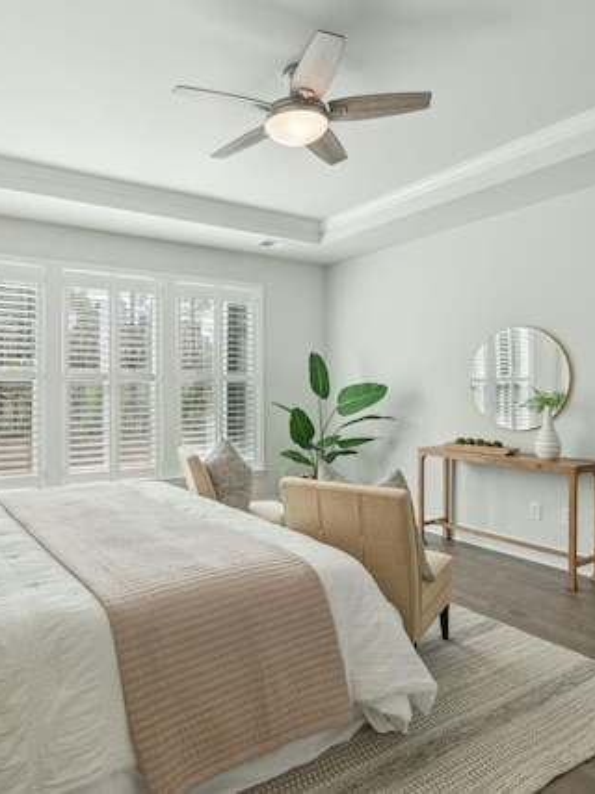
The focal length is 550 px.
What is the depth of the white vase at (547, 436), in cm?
379.9
